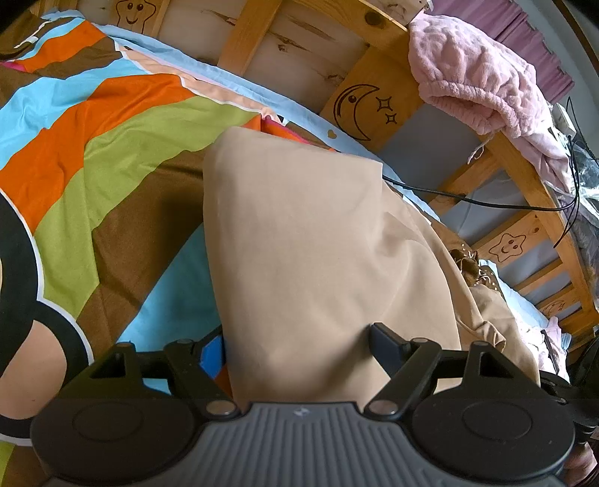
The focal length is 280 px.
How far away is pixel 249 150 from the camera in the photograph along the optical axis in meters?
0.137

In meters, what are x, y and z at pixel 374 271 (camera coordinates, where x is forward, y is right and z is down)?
(0.138, 0.037, 0.006)

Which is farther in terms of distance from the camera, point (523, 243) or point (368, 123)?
point (523, 243)

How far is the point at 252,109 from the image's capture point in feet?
0.978

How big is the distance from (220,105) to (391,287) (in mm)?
281

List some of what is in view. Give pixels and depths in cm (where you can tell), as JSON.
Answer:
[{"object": "striped bedspread", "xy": [94, 150], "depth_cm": 17.6}, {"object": "black cable", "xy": [468, 200]}]

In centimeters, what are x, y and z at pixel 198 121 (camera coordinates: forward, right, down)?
(25.4, -11.1, -14.6)

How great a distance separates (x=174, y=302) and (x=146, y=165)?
4.91 inches

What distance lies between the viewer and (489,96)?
249mm

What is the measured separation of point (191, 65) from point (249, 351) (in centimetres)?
41.1

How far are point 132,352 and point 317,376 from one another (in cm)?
7.3

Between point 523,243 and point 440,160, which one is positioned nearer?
point 440,160

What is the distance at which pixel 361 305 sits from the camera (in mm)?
129

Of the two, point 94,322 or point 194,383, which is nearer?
point 194,383

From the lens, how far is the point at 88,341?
13.0 cm

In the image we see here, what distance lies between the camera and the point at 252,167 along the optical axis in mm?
133

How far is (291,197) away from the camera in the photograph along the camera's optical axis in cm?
13.2

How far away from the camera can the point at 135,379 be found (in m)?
0.064
